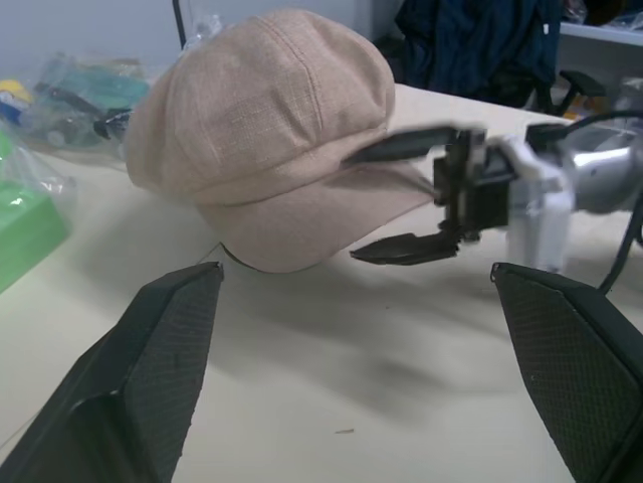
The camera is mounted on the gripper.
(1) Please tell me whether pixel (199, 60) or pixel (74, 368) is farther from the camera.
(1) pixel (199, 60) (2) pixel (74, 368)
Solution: 1
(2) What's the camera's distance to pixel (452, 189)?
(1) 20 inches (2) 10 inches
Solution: 2
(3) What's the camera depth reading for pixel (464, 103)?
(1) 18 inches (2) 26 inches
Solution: 2
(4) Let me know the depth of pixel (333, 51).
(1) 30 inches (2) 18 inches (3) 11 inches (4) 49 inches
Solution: 3
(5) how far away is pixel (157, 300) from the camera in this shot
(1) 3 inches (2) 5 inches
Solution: 1
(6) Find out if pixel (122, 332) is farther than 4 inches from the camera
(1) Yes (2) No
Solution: 2
